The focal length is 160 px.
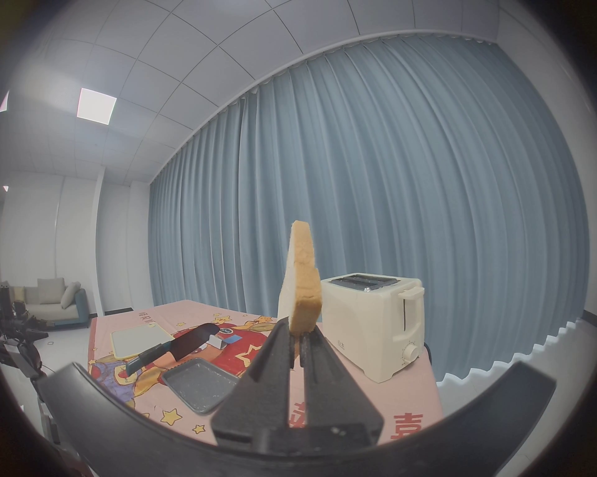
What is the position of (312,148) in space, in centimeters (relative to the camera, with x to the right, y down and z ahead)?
(10.0, -60.8, 101.7)

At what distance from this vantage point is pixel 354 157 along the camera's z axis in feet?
2.877

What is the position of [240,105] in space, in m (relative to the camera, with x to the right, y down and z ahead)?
(-0.652, -1.489, 1.440)

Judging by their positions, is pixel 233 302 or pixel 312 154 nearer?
pixel 312 154

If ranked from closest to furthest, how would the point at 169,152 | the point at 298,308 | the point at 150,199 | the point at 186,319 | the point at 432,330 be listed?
the point at 298,308, the point at 186,319, the point at 432,330, the point at 169,152, the point at 150,199

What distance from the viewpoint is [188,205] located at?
1.771 m

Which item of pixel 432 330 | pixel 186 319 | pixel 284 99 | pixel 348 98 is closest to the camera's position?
pixel 186 319

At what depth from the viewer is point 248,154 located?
1303 millimetres

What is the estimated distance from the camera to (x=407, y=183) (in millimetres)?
744

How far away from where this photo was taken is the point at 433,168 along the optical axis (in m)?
0.667

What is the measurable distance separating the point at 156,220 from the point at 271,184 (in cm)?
270.4

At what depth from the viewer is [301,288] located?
0.073 m

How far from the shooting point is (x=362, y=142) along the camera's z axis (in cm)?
84.5

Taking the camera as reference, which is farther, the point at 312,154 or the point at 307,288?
the point at 312,154

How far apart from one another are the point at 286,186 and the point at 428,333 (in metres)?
1.312

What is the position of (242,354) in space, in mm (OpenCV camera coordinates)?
(-135, 284, 329)

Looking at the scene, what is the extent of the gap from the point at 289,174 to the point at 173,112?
191.8 centimetres

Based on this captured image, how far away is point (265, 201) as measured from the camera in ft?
3.869

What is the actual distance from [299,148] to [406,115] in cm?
72.7

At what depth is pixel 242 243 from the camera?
4.069ft

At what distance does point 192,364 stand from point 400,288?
45.2cm

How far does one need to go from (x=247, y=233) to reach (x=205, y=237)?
0.646 meters
